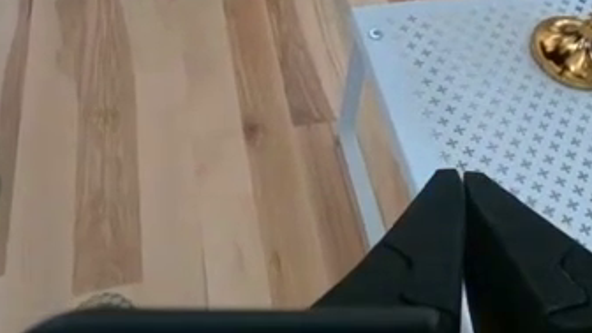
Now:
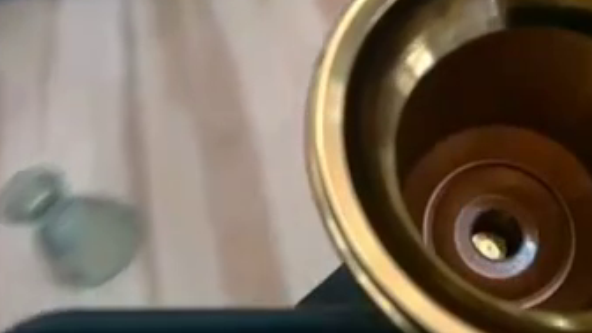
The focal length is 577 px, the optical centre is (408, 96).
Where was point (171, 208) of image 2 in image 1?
[37, 171]
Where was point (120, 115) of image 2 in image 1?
[1, 77]
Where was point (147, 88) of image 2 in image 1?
[35, 57]
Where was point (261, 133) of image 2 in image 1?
[143, 113]
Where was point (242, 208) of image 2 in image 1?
[109, 180]
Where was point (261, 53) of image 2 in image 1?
[158, 41]
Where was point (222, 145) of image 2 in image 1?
[102, 119]
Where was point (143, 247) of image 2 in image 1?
out of view
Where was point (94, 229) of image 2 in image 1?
out of view
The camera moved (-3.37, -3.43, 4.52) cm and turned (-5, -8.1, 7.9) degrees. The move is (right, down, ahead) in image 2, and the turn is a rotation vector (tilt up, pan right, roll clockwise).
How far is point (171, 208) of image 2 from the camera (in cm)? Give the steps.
Same point in image 1: (37, 171)
Lens distortion: small
Corrected for the turn = (37, 171) rotated by (5, 8.1, -7.9) degrees = (155, 157)
Parallax in y = 157 - 208 = -51 px
Pixels from centre = 157 - 96 = 61 px
Depth = (focal length * move down - pixels from centre * move ahead) / parallax = (577 * (-3.43) - 61 * 4.52) / (-51) = (-1979.11 - 275.72) / (-51) = -2254.83 / (-51) = 44.2 cm
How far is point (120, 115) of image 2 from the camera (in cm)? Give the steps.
Same point in image 1: (1, 77)
Lens distortion: small
Corrected for the turn = (1, 77) rotated by (5, 8.1, -7.9) degrees = (110, 77)
Parallax in y = 77 - 115 = -38 px
Pixels from centre = 77 - 96 = -19 px
Depth = (focal length * move down - pixels from centre * move ahead) / parallax = (577 * (-3.43) - (-19) * 4.52) / (-38) = (-1979.11 - (-85.88)) / (-38) = -1893.23 / (-38) = 49.8 cm
